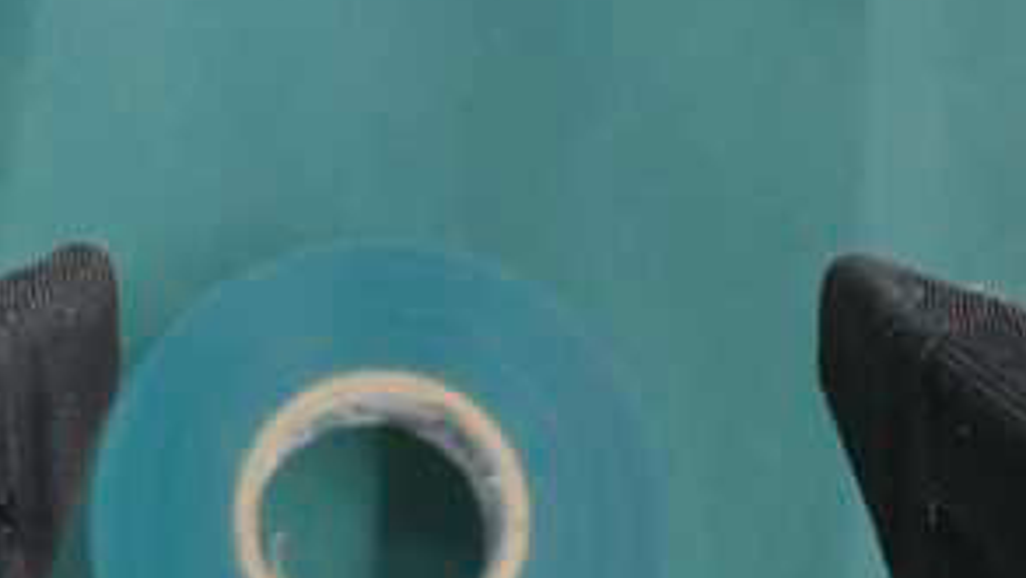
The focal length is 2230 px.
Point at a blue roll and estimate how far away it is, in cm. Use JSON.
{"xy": [341, 338], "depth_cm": 28.6}
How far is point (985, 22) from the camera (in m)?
0.330
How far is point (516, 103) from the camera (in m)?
0.316
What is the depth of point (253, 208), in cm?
30.6
